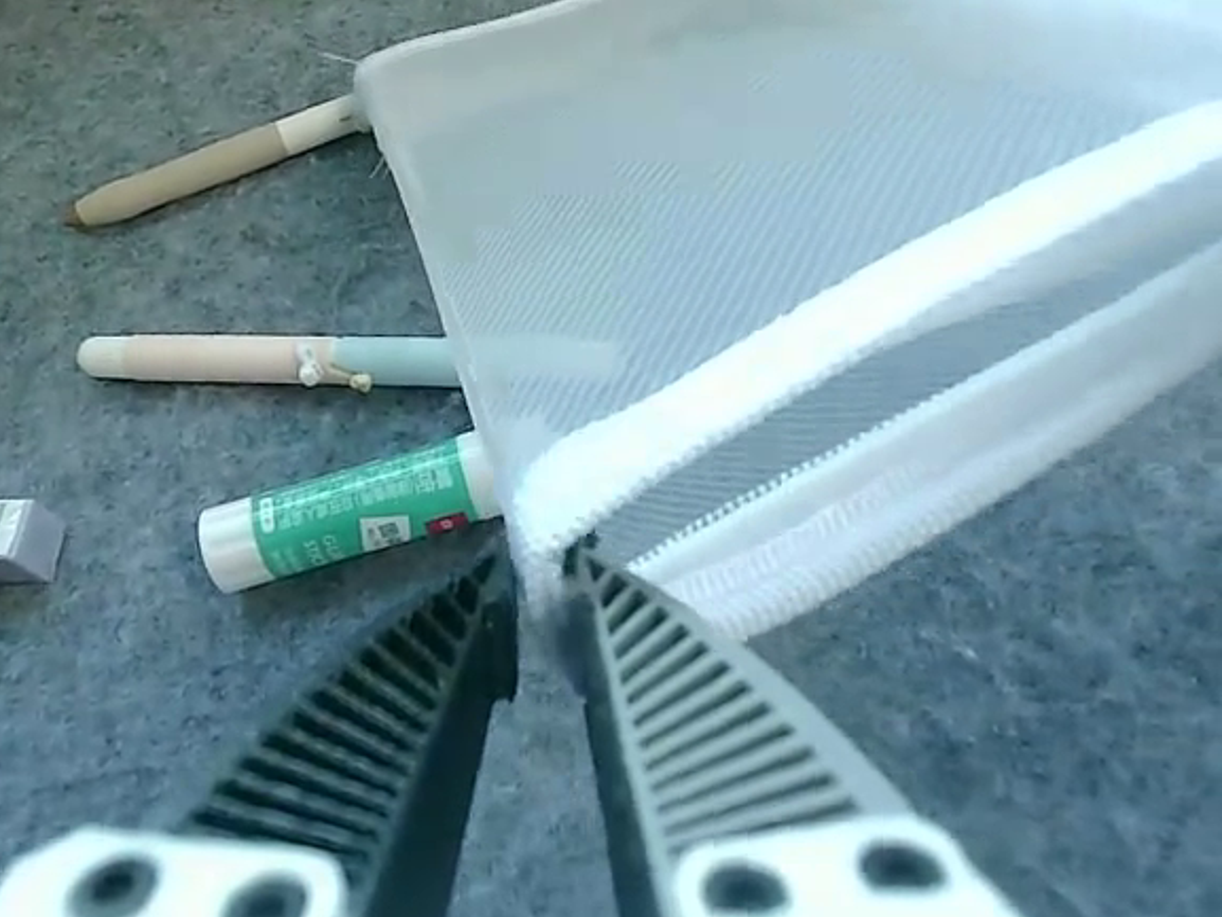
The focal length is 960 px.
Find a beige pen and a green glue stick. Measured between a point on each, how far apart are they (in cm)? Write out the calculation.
Beige pen: pixel (214, 164), depth ≈ 27.1 cm
Green glue stick: pixel (346, 515), depth ≈ 20.1 cm
Difference in the image plane ≈ 10.6 cm
Depth difference = 27.1 − 20.1 = 7.0 cm
Straight-line distance = √(difference in the image plane² + depth difference²) = √(10.6² + 7.0²) = 12.7 cm
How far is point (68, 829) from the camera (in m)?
0.191
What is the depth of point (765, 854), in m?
0.073
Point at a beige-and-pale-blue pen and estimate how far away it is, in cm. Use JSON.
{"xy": [270, 356], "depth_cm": 23.1}
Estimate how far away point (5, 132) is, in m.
0.302
